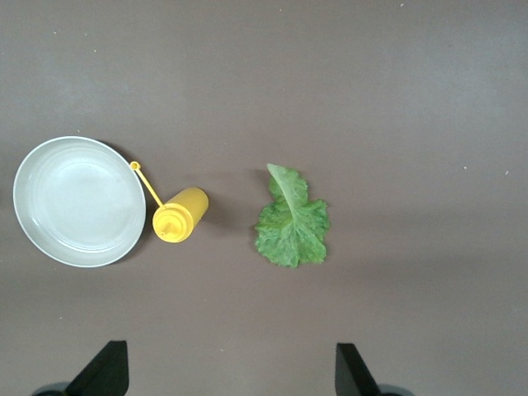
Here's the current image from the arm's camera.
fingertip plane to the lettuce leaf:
0.372 m.
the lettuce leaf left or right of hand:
Right.
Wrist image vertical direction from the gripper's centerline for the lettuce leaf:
Up.
